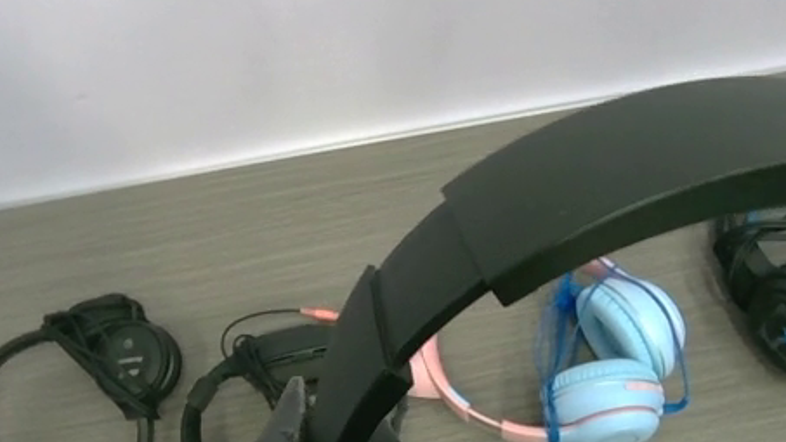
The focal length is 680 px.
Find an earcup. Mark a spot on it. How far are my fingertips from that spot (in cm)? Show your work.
Where the fingertips would meet: pixel (333, 393), depth: about 14.9 cm
Earcup: pixel (608, 401), depth: about 48.8 cm
Forward = object depth - fingertip depth = 48.8 - 14.9 = 33.9 cm
Right of the fingertips: about 19.0 cm
Down from the fingertips: about 4.7 cm
Distance = sqrt(forward^2 + right^2 + down^2) = sqrt(33.9^2 + 19.0^2 + 4.7^2) = 39.1 cm
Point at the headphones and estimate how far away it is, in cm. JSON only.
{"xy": [132, 359], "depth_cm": 54.7}
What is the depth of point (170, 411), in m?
0.584
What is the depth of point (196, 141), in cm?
66.8
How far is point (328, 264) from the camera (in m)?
0.635
